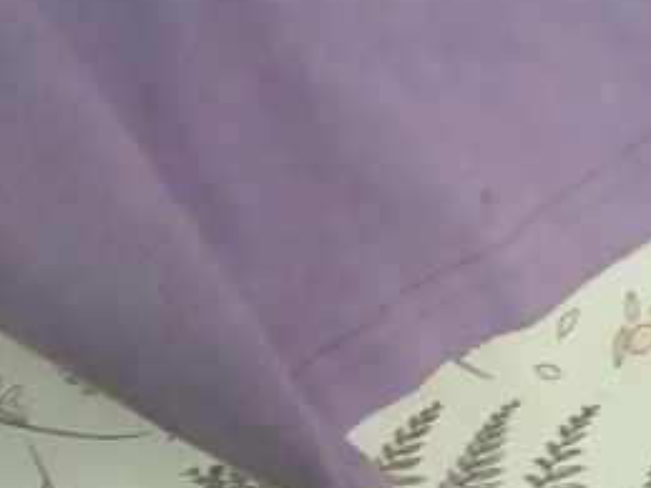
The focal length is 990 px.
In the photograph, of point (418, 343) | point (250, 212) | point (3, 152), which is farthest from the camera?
point (418, 343)

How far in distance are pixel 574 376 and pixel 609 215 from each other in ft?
0.13

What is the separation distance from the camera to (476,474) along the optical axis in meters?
0.22

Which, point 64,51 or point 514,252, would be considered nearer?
point 64,51

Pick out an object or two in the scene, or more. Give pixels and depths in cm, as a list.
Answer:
- cloth (438, 31): 16.6 cm

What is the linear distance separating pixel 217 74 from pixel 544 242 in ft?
0.23

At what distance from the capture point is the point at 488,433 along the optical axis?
0.21 meters

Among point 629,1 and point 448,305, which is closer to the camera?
point 629,1

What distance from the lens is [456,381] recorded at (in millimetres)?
204

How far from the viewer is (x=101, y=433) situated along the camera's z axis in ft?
0.63

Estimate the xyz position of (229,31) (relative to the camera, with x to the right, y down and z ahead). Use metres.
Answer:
(-0.014, -0.032, 0.158)

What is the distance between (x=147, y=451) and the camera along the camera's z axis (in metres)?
0.20

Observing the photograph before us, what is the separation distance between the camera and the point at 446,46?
168mm

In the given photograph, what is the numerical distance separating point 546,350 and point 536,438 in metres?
0.02

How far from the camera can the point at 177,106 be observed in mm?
161

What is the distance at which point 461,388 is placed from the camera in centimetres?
20.5

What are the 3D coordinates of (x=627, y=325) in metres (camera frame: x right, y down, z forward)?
(0.063, 0.017, 0.206)

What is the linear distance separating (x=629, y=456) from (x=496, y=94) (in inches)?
3.96
